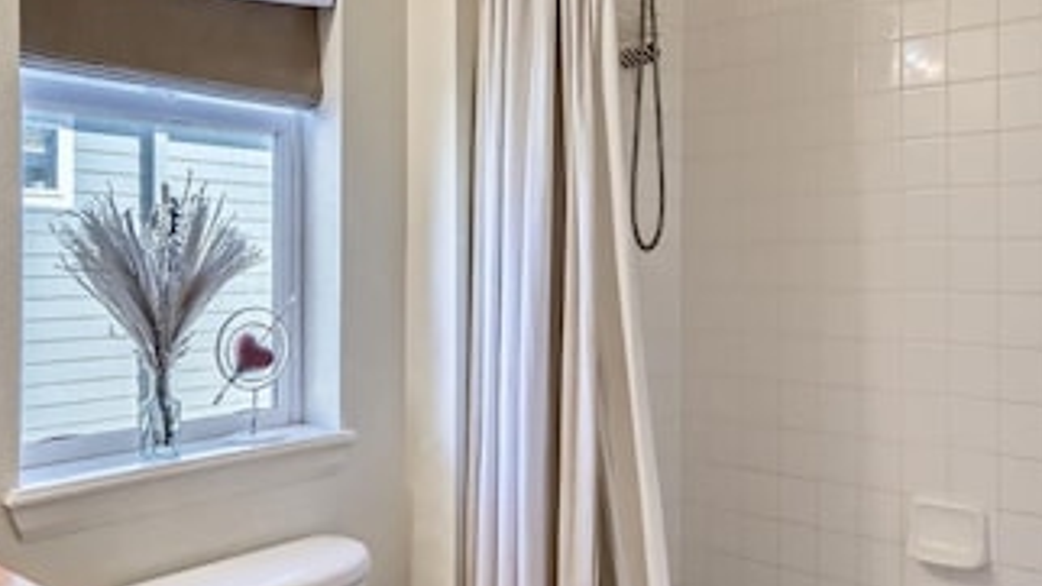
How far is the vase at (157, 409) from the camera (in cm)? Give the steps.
Edges: (146, 362), (147, 457)
True size: about 16.8 cm
Apparent size = sqrt((147 - 146)^2 + (457 - 362)^2) = 95 px
Focal length: about 910 px
Distance from the camera = focal length * true size / apparent size = 910 * 16.8 / 95 = 160.9 cm
